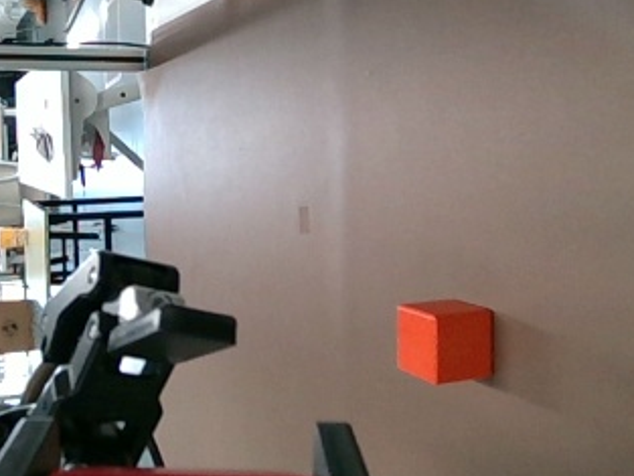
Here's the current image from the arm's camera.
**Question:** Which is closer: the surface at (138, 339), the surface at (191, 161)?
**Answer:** the surface at (138, 339)

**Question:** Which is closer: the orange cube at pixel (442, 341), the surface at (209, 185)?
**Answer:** the orange cube at pixel (442, 341)

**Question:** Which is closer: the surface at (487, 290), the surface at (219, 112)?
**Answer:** the surface at (487, 290)

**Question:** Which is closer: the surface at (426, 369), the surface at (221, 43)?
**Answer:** the surface at (426, 369)

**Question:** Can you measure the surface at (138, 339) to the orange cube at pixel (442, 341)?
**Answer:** 28.8cm

